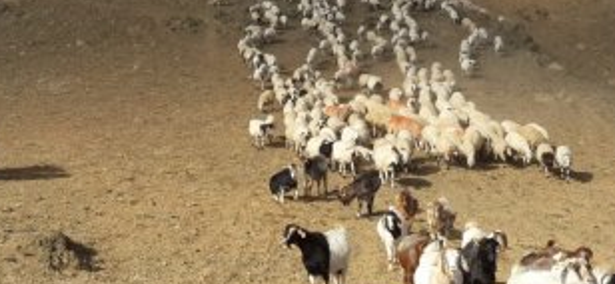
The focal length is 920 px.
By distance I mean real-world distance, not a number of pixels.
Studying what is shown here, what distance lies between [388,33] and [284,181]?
1647 cm

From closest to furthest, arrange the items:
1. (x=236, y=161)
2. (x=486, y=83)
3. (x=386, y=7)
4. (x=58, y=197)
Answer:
(x=58, y=197), (x=236, y=161), (x=486, y=83), (x=386, y=7)

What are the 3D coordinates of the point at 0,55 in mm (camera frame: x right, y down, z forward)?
(-10185, -2883, 30648)

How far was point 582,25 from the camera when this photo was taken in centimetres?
4007

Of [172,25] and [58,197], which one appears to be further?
[172,25]

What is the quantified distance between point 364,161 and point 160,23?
1355 centimetres

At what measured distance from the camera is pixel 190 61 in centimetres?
3119

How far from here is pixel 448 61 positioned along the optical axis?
105ft

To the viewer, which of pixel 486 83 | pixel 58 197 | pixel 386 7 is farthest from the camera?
pixel 386 7

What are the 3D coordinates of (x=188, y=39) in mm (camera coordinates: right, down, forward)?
(-4224, -3647, 32901)

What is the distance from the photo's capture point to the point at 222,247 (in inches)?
659

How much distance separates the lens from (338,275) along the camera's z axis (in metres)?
14.1

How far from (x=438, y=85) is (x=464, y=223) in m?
10.1

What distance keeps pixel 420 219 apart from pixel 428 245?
18.5 feet

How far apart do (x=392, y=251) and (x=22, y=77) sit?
1720cm

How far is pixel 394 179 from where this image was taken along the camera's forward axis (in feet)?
70.6

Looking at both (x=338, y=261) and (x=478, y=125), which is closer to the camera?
(x=338, y=261)

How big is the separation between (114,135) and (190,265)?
959cm

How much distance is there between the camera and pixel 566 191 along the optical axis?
2129 cm

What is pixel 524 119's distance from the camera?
26.7 m

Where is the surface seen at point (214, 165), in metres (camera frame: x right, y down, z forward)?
(-2.26, 0.56, 22.41)

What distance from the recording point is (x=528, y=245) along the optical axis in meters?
17.4

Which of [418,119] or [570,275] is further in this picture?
[418,119]
